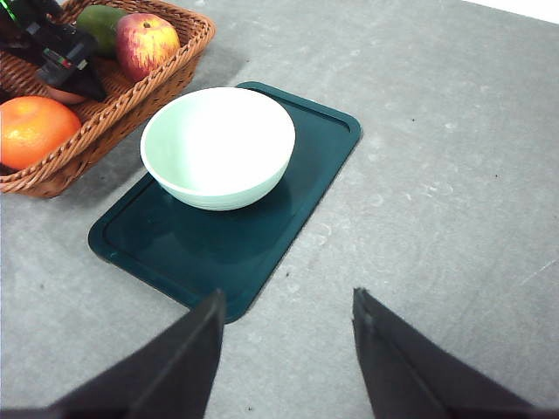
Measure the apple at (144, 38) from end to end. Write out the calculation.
True size ≈ 6.8 cm
Edges: (117, 59), (167, 21)
Apparent size = √((167 − 117)² + (59 − 21)²) = 63 px
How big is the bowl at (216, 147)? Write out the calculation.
True size ≈ 12.8 cm
Edges: (141, 148), (293, 148)
Apparent size = 293 − 141 = 152 px
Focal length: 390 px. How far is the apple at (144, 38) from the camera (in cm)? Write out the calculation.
Distance from the camera = focal length × true size / apparent size = 390 × 6.8 / 63 = 42.1 cm
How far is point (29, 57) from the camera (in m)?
0.38
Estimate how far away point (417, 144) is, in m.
0.43
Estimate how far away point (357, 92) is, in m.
0.48
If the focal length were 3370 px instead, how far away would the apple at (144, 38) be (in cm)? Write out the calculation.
Distance from the camera = focal length × true size / apparent size = 3370 × 6.8 / 63 = 363.7 cm
